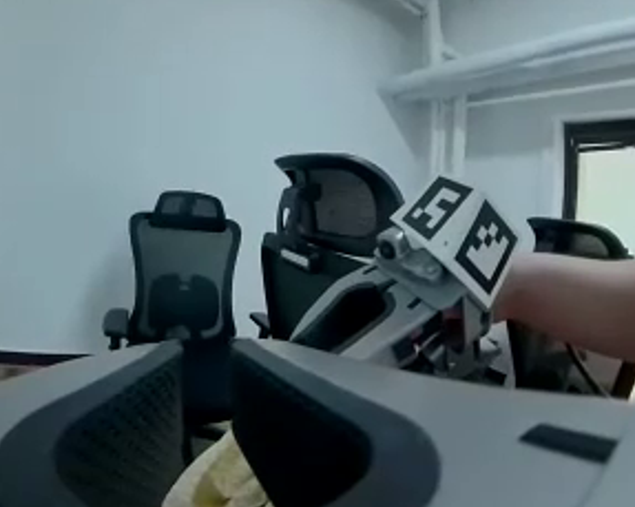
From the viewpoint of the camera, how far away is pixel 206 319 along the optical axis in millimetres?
1440

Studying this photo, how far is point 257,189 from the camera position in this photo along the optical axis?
6.549 feet

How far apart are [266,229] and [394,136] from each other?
1.386 m

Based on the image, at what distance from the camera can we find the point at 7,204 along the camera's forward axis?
3.658 ft

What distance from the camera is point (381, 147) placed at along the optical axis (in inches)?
103.15

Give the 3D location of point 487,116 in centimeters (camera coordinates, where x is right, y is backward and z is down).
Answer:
(129.9, -237.2, -92.7)

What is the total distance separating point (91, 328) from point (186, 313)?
2.156 feet

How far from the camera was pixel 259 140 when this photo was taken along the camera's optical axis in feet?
6.401

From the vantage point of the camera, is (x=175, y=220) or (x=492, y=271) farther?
(x=175, y=220)

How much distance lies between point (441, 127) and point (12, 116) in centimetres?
280.3

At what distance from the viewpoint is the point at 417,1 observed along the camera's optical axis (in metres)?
2.221

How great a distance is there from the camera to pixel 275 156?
6.690 feet

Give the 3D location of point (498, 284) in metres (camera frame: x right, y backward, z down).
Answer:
(0.138, -0.264, 0.026)

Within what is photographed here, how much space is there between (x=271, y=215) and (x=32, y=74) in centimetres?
159.8

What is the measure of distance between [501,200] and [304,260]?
2212mm

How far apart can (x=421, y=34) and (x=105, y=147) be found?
2943 mm

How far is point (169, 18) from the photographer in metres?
1.449

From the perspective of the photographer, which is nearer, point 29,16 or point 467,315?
point 467,315

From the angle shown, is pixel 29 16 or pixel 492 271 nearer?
pixel 492 271

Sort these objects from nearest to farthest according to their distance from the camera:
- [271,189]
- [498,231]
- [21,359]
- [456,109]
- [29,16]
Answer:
[498,231], [29,16], [21,359], [271,189], [456,109]

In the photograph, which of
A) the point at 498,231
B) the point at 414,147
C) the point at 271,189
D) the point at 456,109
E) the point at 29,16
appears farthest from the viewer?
the point at 414,147

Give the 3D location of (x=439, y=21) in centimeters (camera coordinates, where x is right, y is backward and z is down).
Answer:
(99.0, -212.9, -158.2)

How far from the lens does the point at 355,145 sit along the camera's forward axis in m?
2.445
